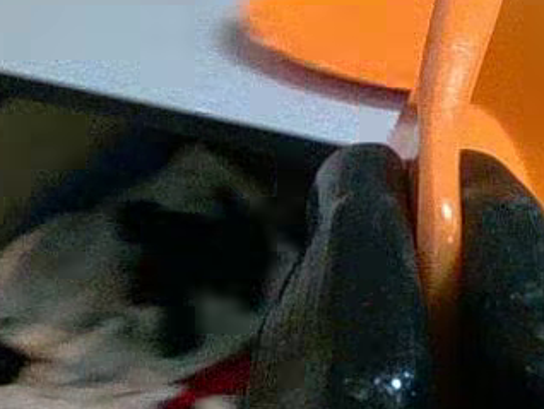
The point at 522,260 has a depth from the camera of 6.2 centimetres.
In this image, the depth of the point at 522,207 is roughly 6.8 centimetres.
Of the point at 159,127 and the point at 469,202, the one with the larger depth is the point at 159,127.
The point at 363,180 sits 7.3 centimetres from the camera.
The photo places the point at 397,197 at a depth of 7.2 centimetres.
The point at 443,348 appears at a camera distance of 6.7 centimetres.
